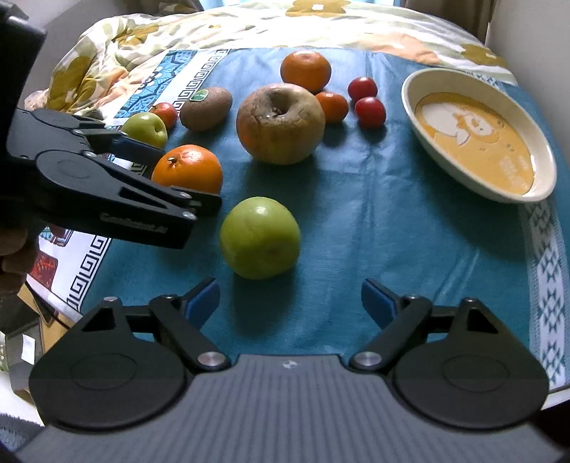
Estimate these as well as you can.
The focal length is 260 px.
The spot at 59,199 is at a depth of 3.2 in.
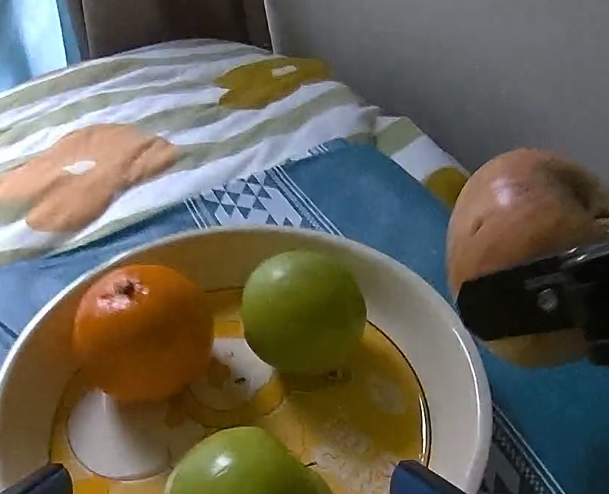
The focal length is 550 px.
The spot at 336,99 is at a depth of 33.6 in.
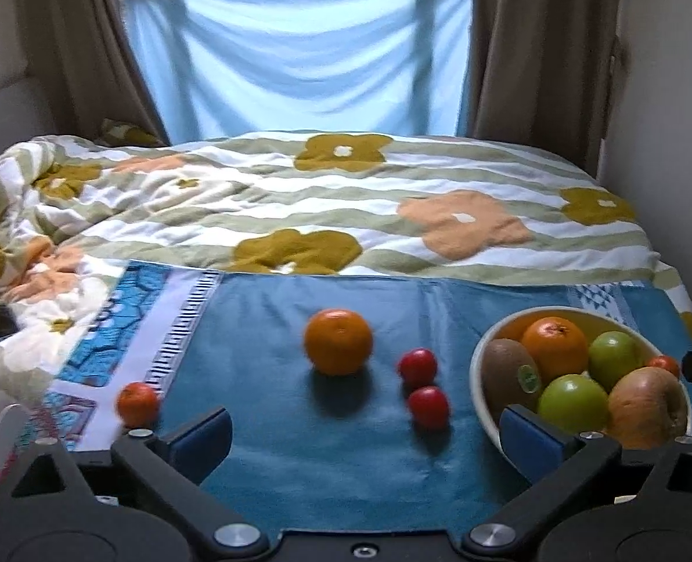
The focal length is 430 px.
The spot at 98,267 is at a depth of 33.6 in.
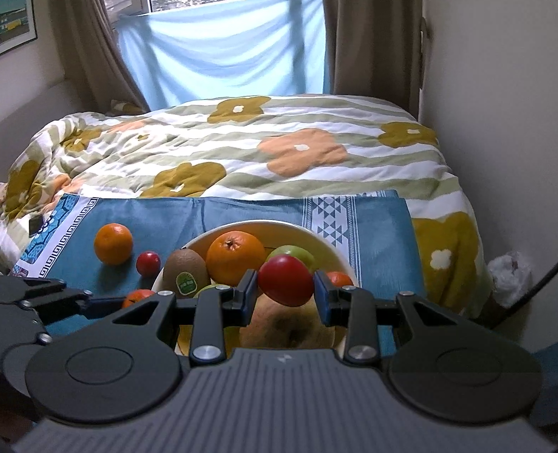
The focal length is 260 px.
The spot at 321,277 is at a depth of 5.0 in.
